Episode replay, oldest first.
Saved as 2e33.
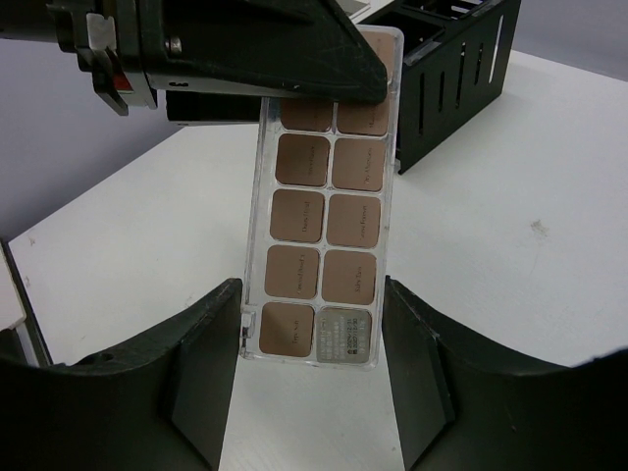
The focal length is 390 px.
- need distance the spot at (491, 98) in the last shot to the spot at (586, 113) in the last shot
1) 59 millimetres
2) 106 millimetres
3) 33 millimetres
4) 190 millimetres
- 2) 106 millimetres
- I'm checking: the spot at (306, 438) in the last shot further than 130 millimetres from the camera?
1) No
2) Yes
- 2) Yes
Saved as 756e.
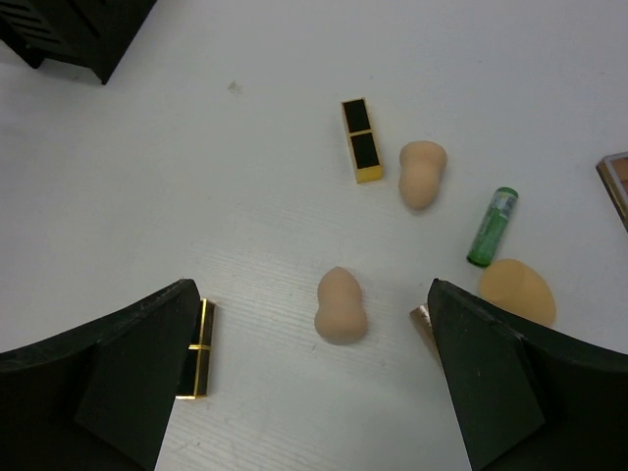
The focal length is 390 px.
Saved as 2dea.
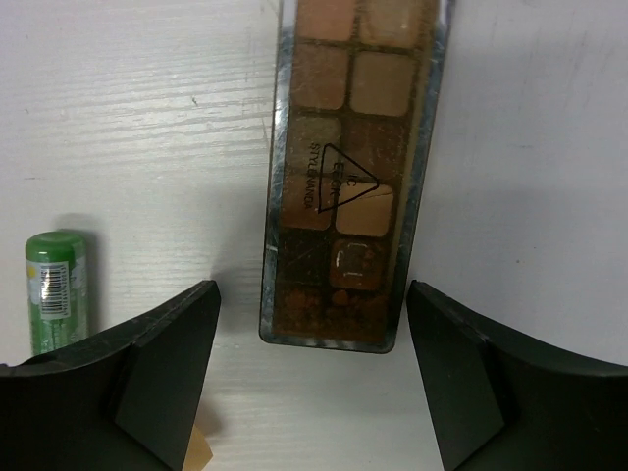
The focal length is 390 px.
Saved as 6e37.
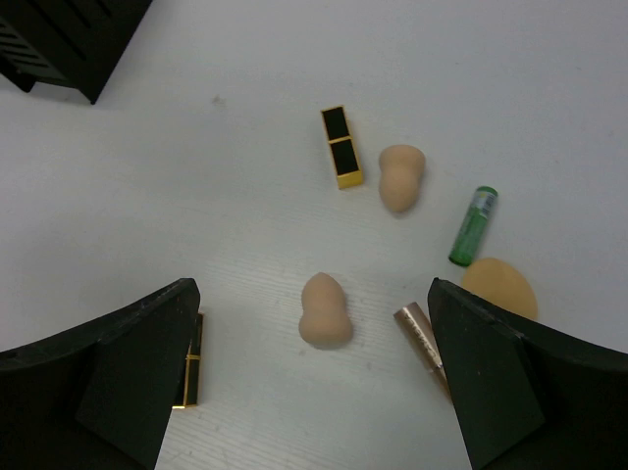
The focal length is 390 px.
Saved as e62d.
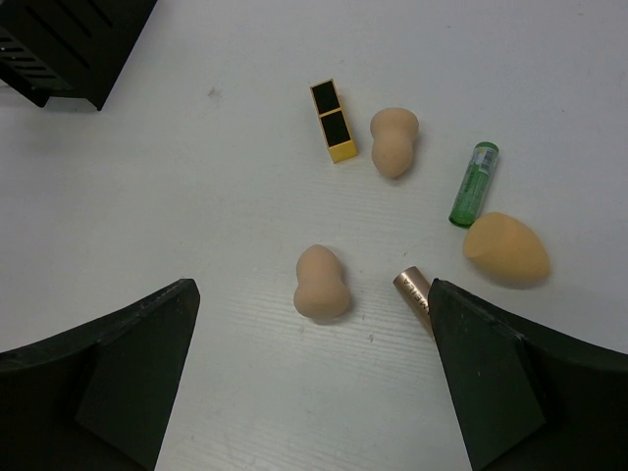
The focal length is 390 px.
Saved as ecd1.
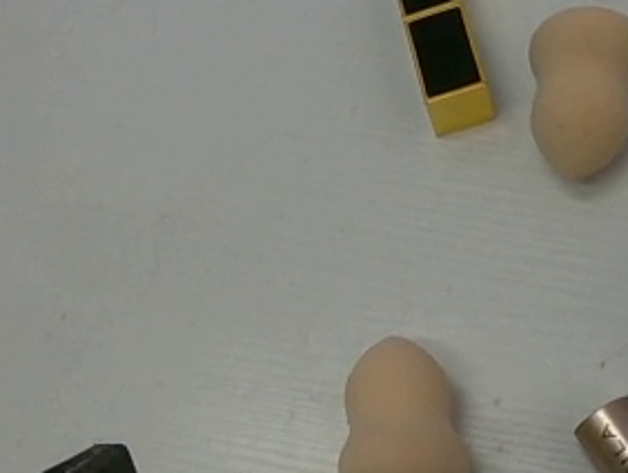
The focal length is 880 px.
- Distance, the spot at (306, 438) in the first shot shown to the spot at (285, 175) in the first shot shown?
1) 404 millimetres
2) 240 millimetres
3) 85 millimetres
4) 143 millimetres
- 2) 240 millimetres
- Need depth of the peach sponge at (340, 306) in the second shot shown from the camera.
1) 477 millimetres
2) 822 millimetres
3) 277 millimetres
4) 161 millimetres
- 3) 277 millimetres
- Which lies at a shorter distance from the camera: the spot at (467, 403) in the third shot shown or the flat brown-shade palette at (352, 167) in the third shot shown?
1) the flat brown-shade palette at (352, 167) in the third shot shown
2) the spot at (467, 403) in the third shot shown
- 2) the spot at (467, 403) in the third shot shown
